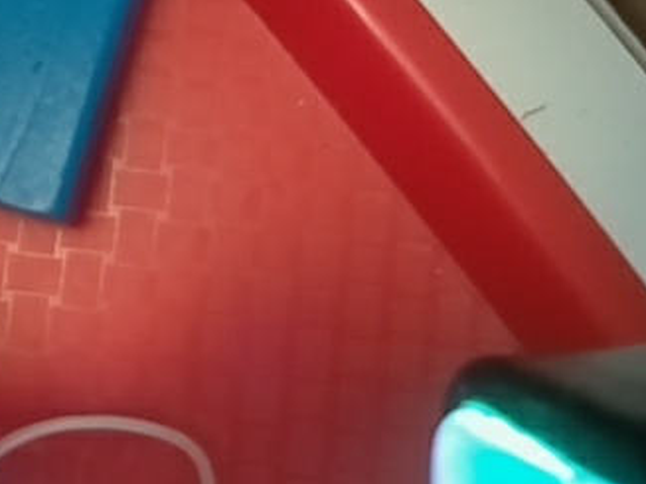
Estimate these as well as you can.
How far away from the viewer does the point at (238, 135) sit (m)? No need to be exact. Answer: 0.12 metres
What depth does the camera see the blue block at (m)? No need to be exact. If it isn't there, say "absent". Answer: 0.09 metres
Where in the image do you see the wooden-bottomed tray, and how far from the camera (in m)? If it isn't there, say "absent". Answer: absent
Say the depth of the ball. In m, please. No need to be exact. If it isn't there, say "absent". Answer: absent
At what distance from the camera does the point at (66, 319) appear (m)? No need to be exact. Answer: 0.11 metres
